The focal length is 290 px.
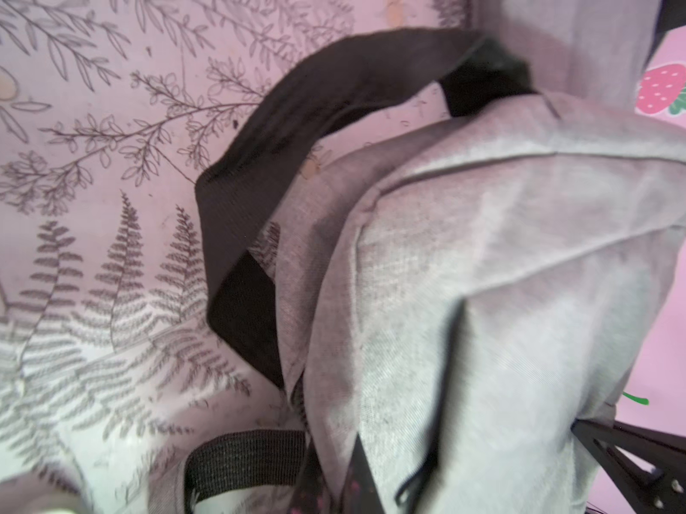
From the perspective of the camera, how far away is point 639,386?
1.756 feet

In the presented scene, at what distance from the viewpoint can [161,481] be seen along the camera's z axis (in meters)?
0.124

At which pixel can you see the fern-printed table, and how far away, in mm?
(70,223), 96 mm

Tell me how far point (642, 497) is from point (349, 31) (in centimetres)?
35.1

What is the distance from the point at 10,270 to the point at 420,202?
0.420 feet

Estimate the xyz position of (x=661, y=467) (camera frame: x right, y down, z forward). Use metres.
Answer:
(0.228, 0.141, 0.203)

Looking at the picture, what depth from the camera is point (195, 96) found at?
111 millimetres

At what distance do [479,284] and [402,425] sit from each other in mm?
54

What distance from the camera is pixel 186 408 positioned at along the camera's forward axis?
12.7 cm

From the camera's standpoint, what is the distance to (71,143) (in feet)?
0.305

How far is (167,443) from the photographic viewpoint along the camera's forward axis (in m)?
0.125

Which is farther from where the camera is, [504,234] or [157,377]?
[157,377]

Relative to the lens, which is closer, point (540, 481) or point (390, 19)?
point (390, 19)

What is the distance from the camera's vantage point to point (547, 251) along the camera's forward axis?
0.102m

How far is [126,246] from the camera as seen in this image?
4.16 inches

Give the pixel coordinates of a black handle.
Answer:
[293,133]

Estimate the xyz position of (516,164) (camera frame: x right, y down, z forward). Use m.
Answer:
(0.052, -0.026, 0.088)

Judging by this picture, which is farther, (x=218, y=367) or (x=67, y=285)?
(x=218, y=367)
